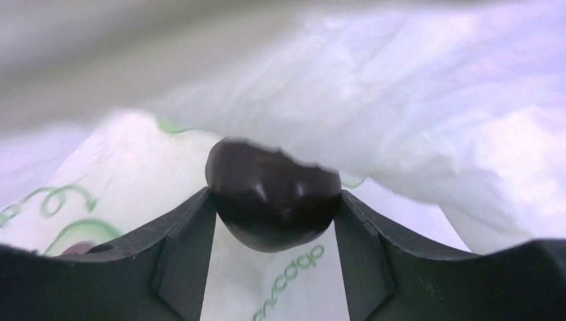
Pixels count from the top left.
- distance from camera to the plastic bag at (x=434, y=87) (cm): 22.8
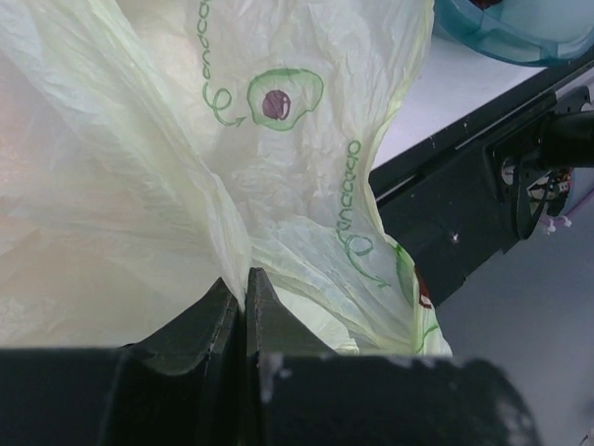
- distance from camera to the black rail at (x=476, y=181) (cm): 47.6
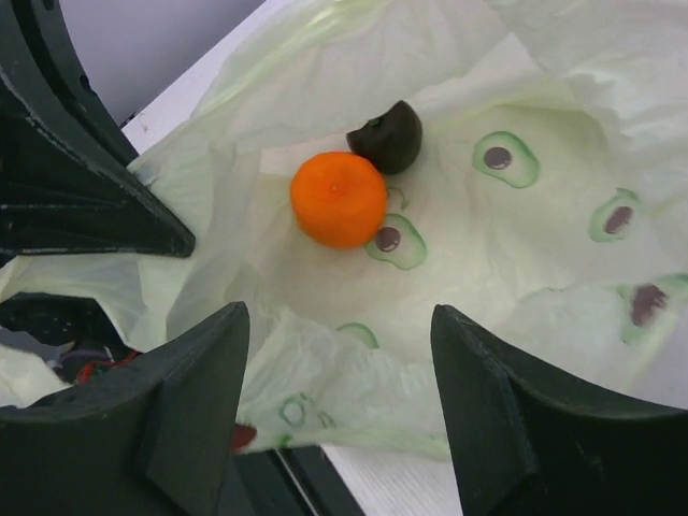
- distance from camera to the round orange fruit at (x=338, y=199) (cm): 35.7
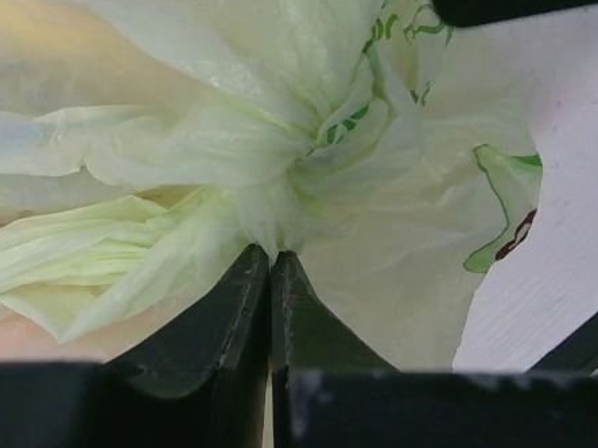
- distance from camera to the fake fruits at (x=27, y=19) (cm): 15.4
